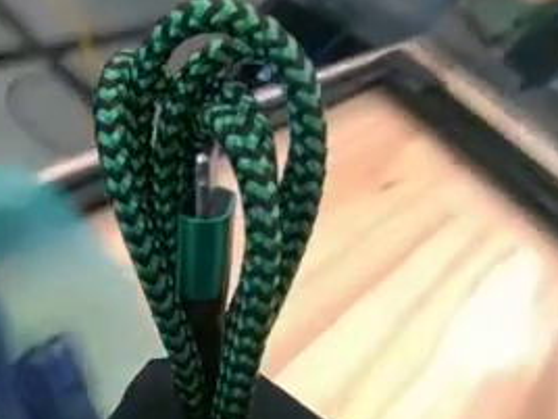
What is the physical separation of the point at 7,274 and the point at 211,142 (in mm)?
256

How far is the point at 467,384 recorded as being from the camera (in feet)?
1.417

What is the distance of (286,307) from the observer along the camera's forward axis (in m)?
0.396

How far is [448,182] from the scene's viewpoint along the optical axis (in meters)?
0.619

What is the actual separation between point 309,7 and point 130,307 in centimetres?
103.6

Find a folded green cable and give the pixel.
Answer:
(205, 190)

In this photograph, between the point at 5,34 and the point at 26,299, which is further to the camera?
the point at 5,34

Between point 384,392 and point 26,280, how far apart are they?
0.679 ft

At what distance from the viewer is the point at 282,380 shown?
354mm

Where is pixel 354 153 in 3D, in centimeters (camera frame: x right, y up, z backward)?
(5.7, 4.4, -57.3)

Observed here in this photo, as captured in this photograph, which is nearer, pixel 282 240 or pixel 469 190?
pixel 282 240

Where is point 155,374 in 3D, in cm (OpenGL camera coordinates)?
(-1.8, -2.4, -9.6)

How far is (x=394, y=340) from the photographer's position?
1.398 feet

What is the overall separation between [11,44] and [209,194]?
6.861ft

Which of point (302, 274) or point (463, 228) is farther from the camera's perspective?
point (463, 228)

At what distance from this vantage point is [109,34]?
7.525 ft

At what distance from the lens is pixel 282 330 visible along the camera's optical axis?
380 millimetres

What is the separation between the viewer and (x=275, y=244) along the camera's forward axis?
79 mm
